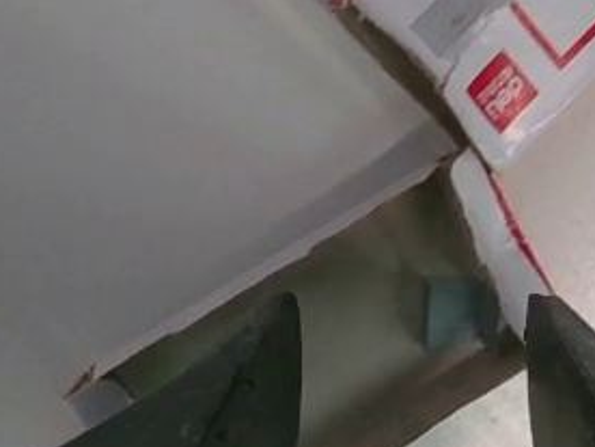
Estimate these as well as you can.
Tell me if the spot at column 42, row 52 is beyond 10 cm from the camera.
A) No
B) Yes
B
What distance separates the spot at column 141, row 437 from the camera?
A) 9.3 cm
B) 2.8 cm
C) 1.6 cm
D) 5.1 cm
A
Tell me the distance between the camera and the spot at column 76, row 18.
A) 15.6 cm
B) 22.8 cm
A
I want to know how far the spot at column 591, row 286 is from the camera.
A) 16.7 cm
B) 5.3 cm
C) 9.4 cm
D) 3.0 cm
A
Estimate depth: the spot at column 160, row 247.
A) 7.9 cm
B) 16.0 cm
B
